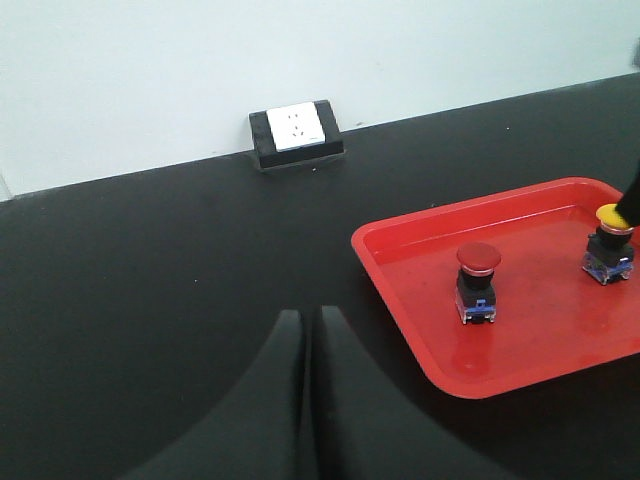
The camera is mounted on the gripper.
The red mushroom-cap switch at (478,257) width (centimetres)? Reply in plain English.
Around 4cm across.
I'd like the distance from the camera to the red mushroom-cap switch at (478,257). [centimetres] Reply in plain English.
45cm.
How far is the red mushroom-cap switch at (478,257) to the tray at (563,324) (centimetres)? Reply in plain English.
Looks like 11cm.
